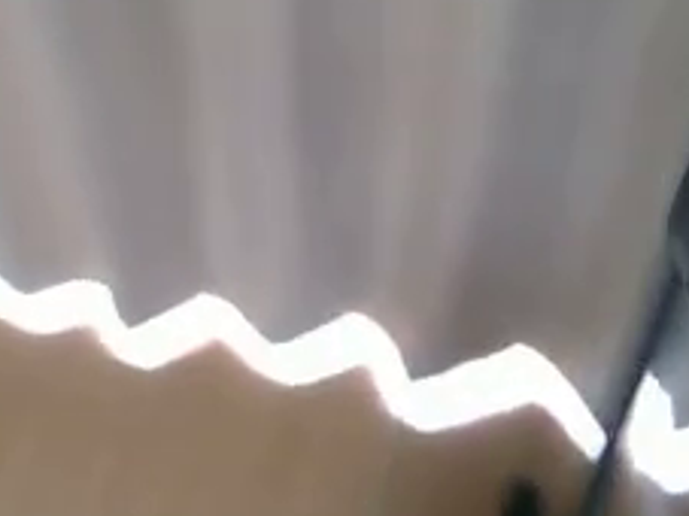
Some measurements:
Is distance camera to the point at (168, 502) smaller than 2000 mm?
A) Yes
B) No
A
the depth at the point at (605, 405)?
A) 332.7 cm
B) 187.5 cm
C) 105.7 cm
C
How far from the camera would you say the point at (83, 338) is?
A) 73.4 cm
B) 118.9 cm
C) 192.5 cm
B
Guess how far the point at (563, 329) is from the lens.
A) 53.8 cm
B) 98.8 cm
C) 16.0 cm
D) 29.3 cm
B
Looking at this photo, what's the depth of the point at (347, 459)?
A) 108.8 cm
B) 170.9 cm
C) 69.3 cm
A
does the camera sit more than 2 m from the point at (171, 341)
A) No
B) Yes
A
